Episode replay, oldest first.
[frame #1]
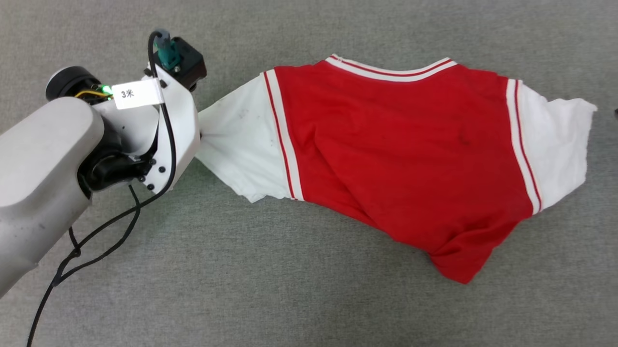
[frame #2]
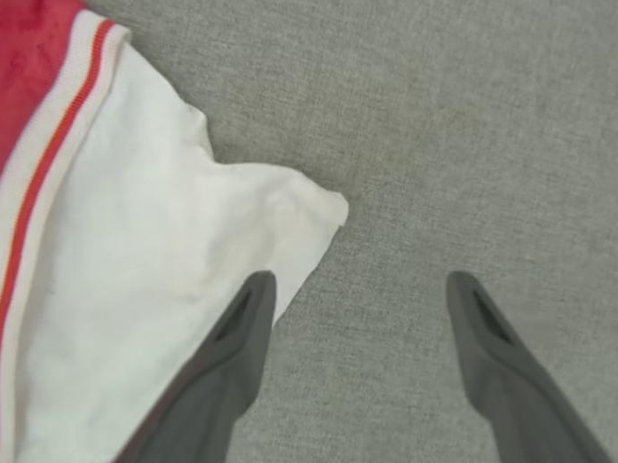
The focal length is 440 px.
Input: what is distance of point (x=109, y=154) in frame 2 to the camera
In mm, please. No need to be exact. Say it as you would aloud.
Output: One hundred fifty-three millimetres
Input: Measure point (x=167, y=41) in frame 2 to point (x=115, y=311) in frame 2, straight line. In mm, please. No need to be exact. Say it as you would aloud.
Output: Ninety-six millimetres
